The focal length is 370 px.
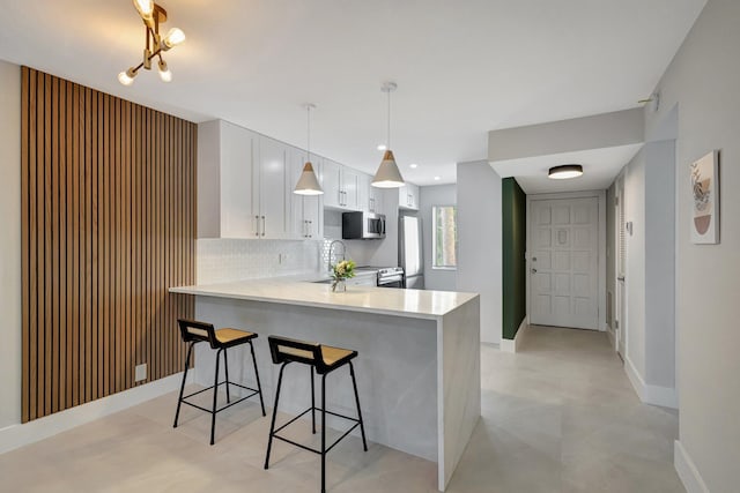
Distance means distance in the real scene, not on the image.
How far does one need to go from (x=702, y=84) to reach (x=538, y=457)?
2266 mm

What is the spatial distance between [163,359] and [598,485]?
3386mm

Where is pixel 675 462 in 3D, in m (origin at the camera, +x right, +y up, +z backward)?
(1.82, -1.29, -2.21)

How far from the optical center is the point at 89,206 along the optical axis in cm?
280

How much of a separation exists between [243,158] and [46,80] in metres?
1.51

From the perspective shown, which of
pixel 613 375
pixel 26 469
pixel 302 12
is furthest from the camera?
pixel 613 375

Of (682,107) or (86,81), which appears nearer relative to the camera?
(682,107)

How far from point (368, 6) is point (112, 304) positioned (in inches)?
112

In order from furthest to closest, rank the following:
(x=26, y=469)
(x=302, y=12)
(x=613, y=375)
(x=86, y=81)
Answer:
(x=613, y=375)
(x=86, y=81)
(x=26, y=469)
(x=302, y=12)

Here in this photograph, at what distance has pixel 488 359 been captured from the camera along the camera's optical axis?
4.28 meters

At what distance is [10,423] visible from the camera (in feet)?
7.91

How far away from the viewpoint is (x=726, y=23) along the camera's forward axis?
1572 mm

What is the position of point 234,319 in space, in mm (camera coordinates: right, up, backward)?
(-1210, -649, -3301)

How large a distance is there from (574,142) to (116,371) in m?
4.35

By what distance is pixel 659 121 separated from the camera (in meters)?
2.62

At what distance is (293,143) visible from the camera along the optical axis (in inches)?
165

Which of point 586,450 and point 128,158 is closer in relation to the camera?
point 586,450

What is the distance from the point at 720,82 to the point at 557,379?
114 inches

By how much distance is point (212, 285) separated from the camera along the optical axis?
3529mm

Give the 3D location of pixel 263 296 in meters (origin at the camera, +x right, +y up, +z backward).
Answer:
(-0.80, -0.37, -2.78)

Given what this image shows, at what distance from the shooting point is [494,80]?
8.48 feet

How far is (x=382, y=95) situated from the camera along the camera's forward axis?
2.85m

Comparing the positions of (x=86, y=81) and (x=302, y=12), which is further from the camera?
(x=86, y=81)
